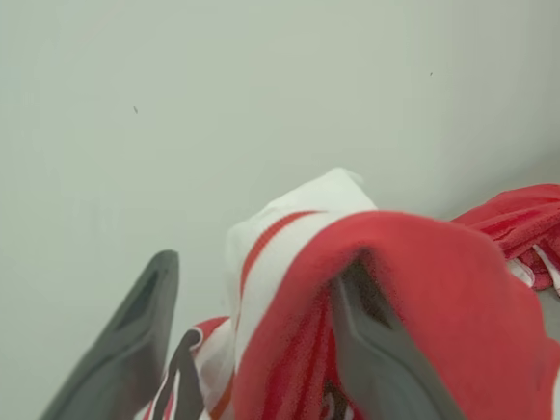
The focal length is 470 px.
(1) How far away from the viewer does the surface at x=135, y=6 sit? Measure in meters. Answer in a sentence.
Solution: Relative to the camera, the surface at x=135, y=6 sits at a depth of 0.557 m.
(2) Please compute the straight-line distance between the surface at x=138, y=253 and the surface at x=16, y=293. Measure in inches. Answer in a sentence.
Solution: distance from the surface at x=138, y=253 to the surface at x=16, y=293 is roughly 6.2 in
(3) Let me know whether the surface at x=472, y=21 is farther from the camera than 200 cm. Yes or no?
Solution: no
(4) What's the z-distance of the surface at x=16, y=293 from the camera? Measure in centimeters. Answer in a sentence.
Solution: The surface at x=16, y=293 lies at roughly 53.1 cm from the camera.
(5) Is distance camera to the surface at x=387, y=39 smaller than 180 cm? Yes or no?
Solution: yes
